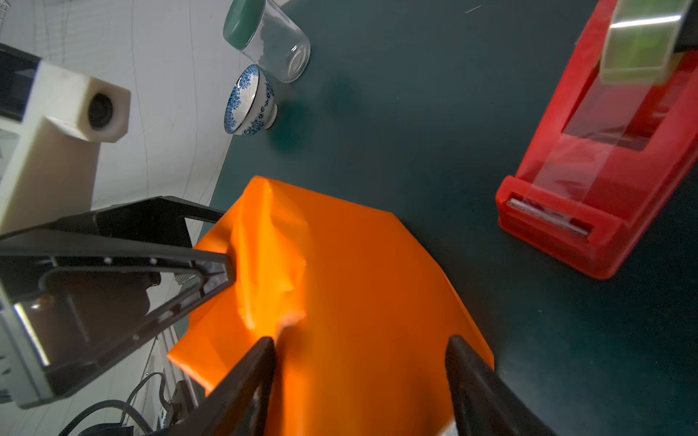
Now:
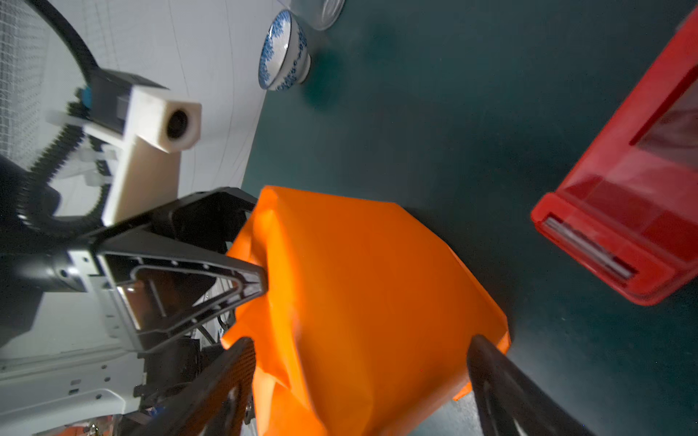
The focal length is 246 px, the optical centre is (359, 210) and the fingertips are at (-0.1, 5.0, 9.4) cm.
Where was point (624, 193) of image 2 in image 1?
[564, 171]
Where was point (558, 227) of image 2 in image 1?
[519, 205]
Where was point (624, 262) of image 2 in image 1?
[580, 222]
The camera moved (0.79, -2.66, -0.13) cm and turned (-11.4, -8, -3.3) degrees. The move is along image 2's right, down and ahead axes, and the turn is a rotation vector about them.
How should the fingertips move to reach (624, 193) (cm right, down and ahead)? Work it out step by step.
In image 1: (564, 171)
Lens distortion: small
Corrected for the turn = (564, 171) rotated by (11.4, 8, 3.3) degrees = (648, 124)
Shift in y = 124 - 193 = -69 px
Pixels from centre = 124 - 210 = -86 px
Depth = (focal length · move down - pixels from centre · move ahead) / shift = (246 · (-2.66) - (-86) · (-0.13)) / (-69) = (-654.36 - 11.18) / (-69) = -665.54 / (-69) = 9.6 cm
Right of the camera = (x - centre x) · depth / focal length = (624 - 359) · 9.6 / 246 = 10.3 cm
Down from the camera = (y - centre y) · depth / focal length = (193 - 210) · 9.6 / 246 = -0.7 cm
From the fingertips = (right, down, depth) - fingertips = (10.3, -0.7, 9.6) - (-0.1, 5.0, 9.4) = (10.4, -5.7, 0.2) cm
Between the fingers? no
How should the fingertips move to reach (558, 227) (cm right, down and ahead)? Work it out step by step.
In image 1: (519, 205)
Lens distortion: small
Corrected for the turn = (519, 205) rotated by (11.4, 8, 3.3) degrees = (579, 163)
Shift in y = 163 - 227 = -64 px
Pixels from centre = 163 - 210 = -47 px
Depth = (focal length · move down - pixels from centre · move ahead) / shift = (246 · (-2.66) - (-47) · (-0.13)) / (-64) = (-654.36 - 6.11) / (-64) = -660.47 / (-64) = 10.3 cm
Right of the camera = (x - centre x) · depth / focal length = (558 - 359) · 10.3 / 246 = 8.3 cm
Down from the camera = (y - centre y) · depth / focal length = (227 - 210) · 10.3 / 246 = 0.7 cm
From the fingertips = (right, down, depth) - fingertips = (8.3, 0.7, 10.3) - (-0.1, 5.0, 9.4) = (8.4, -4.3, 0.9) cm
Between the fingers? no
